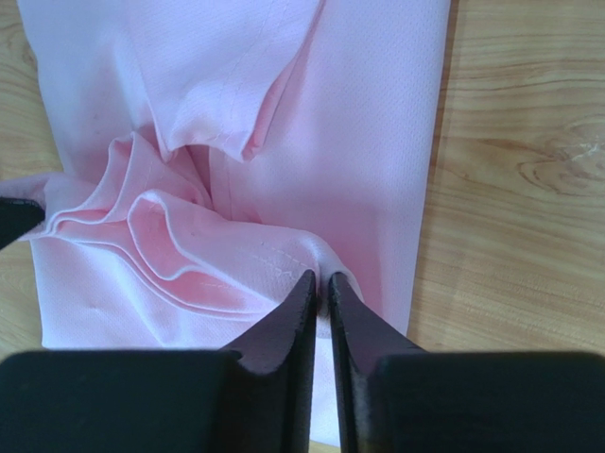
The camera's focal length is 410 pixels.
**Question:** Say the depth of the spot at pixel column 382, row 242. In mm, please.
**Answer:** 179 mm

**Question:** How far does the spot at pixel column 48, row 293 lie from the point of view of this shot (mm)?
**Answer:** 262 mm

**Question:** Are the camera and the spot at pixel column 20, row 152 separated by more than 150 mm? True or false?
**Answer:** true

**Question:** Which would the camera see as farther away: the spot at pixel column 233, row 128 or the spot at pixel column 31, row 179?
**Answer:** the spot at pixel column 31, row 179

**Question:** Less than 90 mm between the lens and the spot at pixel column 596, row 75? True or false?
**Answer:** false

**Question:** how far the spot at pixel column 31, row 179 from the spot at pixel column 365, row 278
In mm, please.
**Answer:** 176 mm

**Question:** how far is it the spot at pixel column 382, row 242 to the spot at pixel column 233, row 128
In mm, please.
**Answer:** 80 mm

